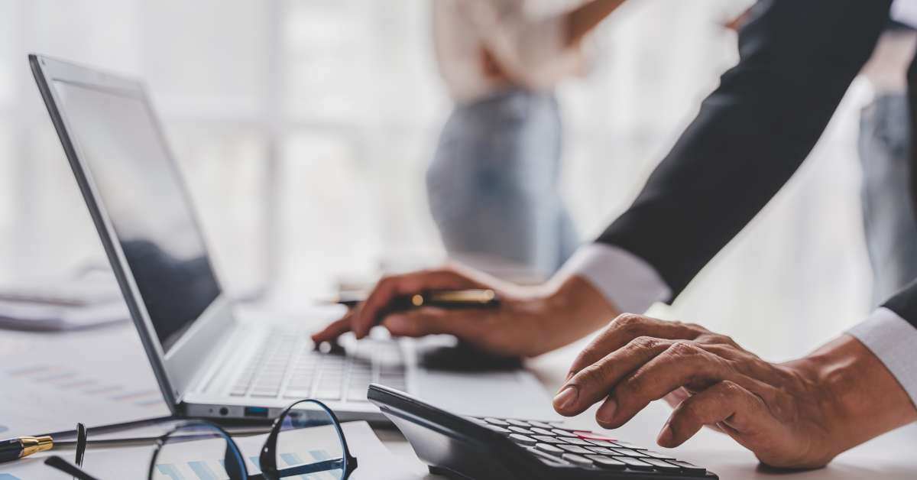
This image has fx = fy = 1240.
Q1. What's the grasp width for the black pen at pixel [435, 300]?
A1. 11 millimeters.

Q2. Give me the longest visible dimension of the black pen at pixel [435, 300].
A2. 120 millimeters.

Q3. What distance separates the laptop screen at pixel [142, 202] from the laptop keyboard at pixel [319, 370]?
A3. 161 millimeters.

